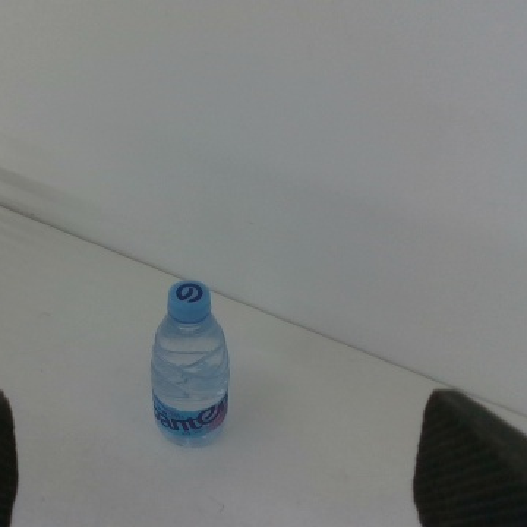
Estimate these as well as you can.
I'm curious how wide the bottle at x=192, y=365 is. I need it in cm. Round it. Around 6 centimeters
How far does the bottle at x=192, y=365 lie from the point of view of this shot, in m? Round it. Around 0.50 meters
